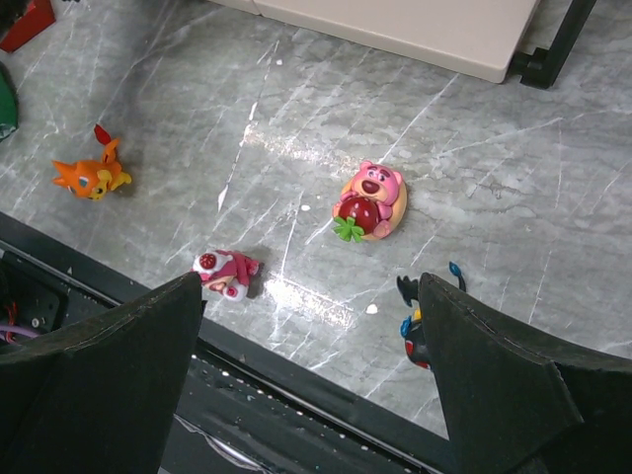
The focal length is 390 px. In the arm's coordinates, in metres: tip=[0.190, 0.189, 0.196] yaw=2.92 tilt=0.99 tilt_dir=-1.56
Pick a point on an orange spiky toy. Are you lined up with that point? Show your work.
Orange spiky toy: pixel (89, 178)
Going straight down, the gripper lands at: (392, 272)
Gap right in the picture ≈ -0.275 m
Gap up in the picture ≈ 0.087 m
Picture right, in the arm's axes = (cos(yaw), sin(yaw)) = (cos(2.92), sin(2.92)) = (-0.976, 0.220)
Picture up, in the arm's axes = (-sin(yaw), cos(yaw)) = (-0.220, -0.976)
Move = gap right * picture right + gap up * picture up = -0.275 * (-0.976, 0.220) + 0.087 * (-0.220, -0.976) = (0.249, -0.145) m
Target = tip + move = (0.190, 0.189) + (0.249, -0.145) = (0.439, 0.044) m
Distance to move = sqrt(0.249^2 + (-0.145)^2) = 0.288 m
Lined up (within 0.02 m)? 0.288 >= 0.02, so no
